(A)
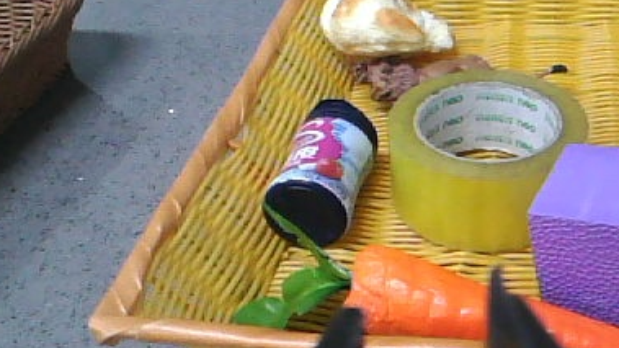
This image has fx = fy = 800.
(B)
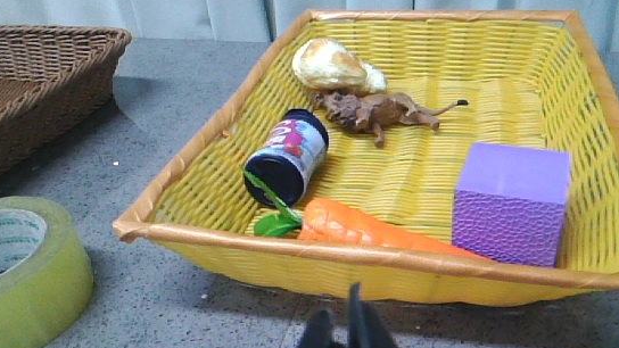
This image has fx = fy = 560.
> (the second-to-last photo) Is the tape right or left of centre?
Right
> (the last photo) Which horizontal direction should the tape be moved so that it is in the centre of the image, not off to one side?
Right
